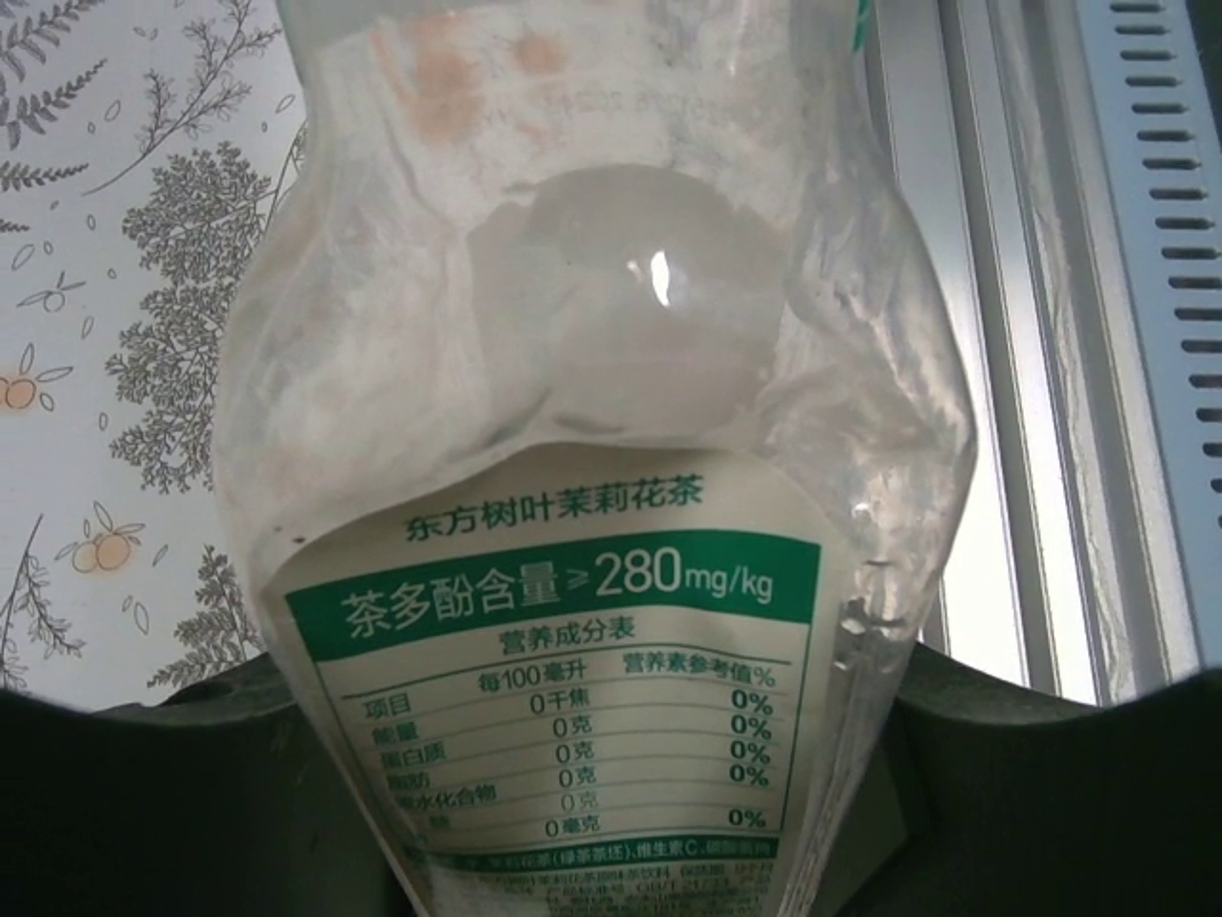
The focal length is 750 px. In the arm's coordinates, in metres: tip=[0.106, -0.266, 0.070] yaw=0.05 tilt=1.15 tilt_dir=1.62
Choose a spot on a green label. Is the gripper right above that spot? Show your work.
Green label: pixel (694, 577)
Where the gripper would land: (615, 590)
Gap right in the picture ≈ 0.009 m
Gap up in the picture ≈ -0.015 m
Picture right, in the arm's axes = (cos(yaw), sin(yaw)) = (cos(0.05), sin(0.05)) = (0.999, 0.050)
Picture up, in the arm's axes = (-sin(yaw), cos(yaw)) = (-0.050, 0.999)
Move = gap right × picture right + gap up × picture up = 0.009 × (0.999, 0.050) + (-0.015) × (-0.050, 0.999) = (0.010, -0.015) m
New position = tip + move = (0.106, -0.266) + (0.010, -0.015) = (0.116, -0.281) m
Length of the move = √(0.010² + (-0.015)²) = 0.018 m
Lined up (within 0.02 m)? 0.018 < 0.02, so yes
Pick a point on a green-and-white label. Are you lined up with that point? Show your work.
Green-and-white label: pixel (566, 654)
Where the gripper would land: (615, 590)
Gap right in the picture ≈ -0.002 m
Gap up in the picture ≈ -0.021 m
Picture right, in the arm's axes = (cos(yaw), sin(yaw)) = (cos(0.05), sin(0.05)) = (0.999, 0.050)
Picture up, in the arm's axes = (-sin(yaw), cos(yaw)) = (-0.050, 0.999)
Move = gap right × picture right + gap up × picture up = -0.002 × (0.999, 0.050) + (-0.021) × (-0.050, 0.999) = (-0.001, -0.021) m
New position = tip + move = (0.106, -0.266) + (-0.001, -0.021) = (0.105, -0.287) m
Length of the move = √((-0.001)² + (-0.021)²) = 0.021 m
Lined up (within 0.02 m)? 0.021 ≥ 0.02, so no
